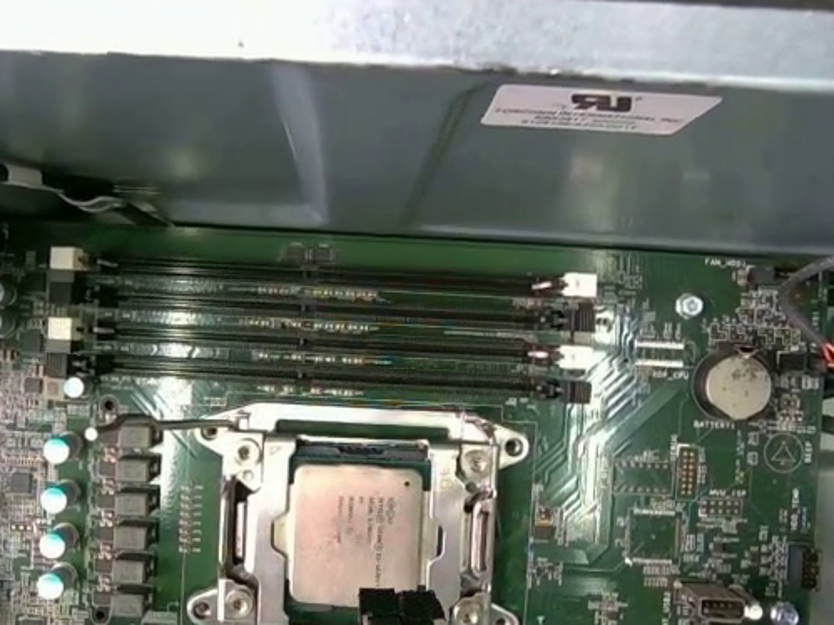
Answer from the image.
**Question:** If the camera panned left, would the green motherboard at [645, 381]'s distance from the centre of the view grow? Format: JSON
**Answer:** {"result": "yes"}

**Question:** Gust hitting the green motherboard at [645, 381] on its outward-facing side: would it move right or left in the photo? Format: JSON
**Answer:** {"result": "left"}

